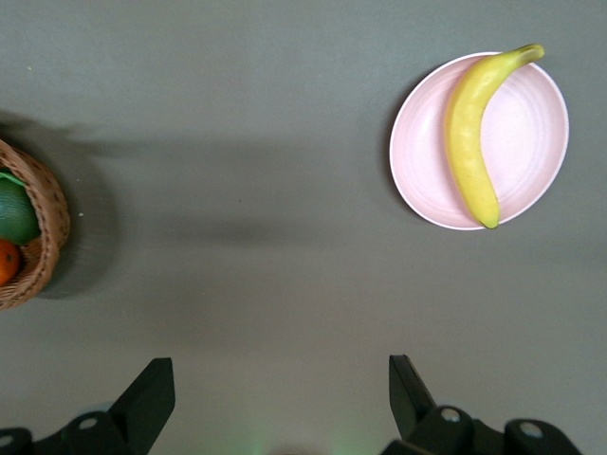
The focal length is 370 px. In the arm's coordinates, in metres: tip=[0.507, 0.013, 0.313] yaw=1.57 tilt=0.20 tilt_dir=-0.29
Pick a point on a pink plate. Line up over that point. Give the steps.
Pink plate: at (530, 142)
Going straight down, the gripper lands at: (309, 200)
Gap right in the picture ≈ 0.254 m
Gap up in the picture ≈ 0.071 m
Picture right, in the arm's axes = (cos(yaw), sin(yaw)) = (cos(1.57), sin(1.57)) = (0.001, 1.000)
Picture up, in the arm's axes = (-sin(yaw), cos(yaw)) = (-1.000, 0.001)
Move = gap right * picture right + gap up * picture up = 0.254 * (0.001, 1.000) + 0.071 * (-1.000, 0.001) = (-0.071, 0.254) m
New position = tip + move = (0.507, 0.013) + (-0.071, 0.254) = (0.436, 0.267) m
Distance to move = sqrt((-0.071)^2 + 0.254^2) = 0.264 m
Lined up already (within 0.02 m)? 0.264 >= 0.02, so no
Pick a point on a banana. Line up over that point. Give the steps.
Banana: at (470, 133)
Going straight down, the gripper lands at: (309, 200)
Gap right in the picture ≈ 0.174 m
Gap up in the picture ≈ 0.083 m
Picture right, in the arm's axes = (cos(yaw), sin(yaw)) = (cos(1.57), sin(1.57)) = (0.001, 1.000)
Picture up, in the arm's axes = (-sin(yaw), cos(yaw)) = (-1.000, 0.001)
Move = gap right * picture right + gap up * picture up = 0.174 * (0.001, 1.000) + 0.083 * (-1.000, 0.001) = (-0.083, 0.174) m
New position = tip + move = (0.507, 0.013) + (-0.083, 0.174) = (0.424, 0.187) m
Distance to move = sqrt((-0.083)^2 + 0.174^2) = 0.193 m
Lined up already (within 0.02 m)? 0.193 >= 0.02, so no
